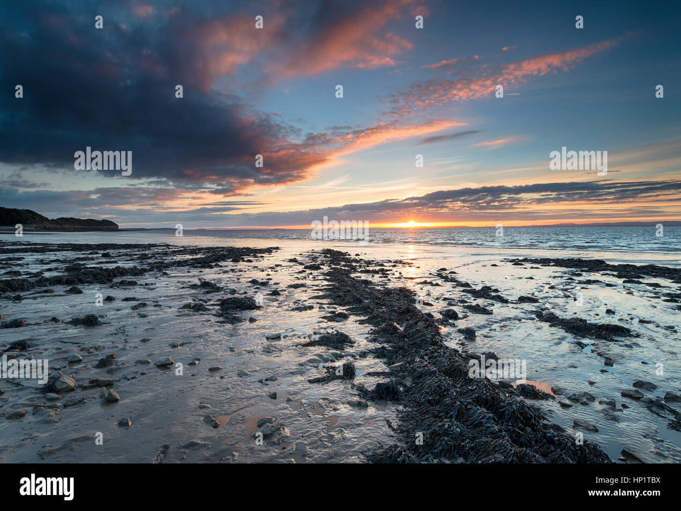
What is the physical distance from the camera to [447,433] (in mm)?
4545

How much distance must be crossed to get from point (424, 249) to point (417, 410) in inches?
1928

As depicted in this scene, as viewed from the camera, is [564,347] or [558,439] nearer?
[558,439]

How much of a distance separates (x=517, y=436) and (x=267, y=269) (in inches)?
926

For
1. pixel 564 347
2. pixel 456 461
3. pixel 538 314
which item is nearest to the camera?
pixel 456 461

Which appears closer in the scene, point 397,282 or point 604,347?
point 604,347

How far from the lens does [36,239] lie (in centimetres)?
5947

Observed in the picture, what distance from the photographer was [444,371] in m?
6.86

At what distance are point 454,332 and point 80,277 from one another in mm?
22133

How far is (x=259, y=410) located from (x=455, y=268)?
25720 millimetres

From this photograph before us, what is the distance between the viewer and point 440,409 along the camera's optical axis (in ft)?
17.4

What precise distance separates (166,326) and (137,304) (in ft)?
12.7

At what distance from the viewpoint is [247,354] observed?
7.92 meters

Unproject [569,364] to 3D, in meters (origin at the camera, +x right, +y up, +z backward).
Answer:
(6.36, -3.05, -7.76)

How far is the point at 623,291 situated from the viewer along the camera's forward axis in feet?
57.6

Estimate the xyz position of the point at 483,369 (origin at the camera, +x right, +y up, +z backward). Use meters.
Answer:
(3.75, -3.00, -7.33)

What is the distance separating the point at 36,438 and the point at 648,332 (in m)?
17.1

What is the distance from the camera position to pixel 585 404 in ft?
19.0

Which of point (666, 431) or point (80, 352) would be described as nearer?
point (666, 431)

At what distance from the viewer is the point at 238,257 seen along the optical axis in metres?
35.8

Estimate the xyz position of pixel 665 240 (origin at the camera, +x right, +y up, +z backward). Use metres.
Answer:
(86.25, 4.00, -74.20)

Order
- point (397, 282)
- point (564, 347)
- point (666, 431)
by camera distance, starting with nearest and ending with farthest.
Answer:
point (666, 431) → point (564, 347) → point (397, 282)

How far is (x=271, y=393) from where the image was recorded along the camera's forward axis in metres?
5.92
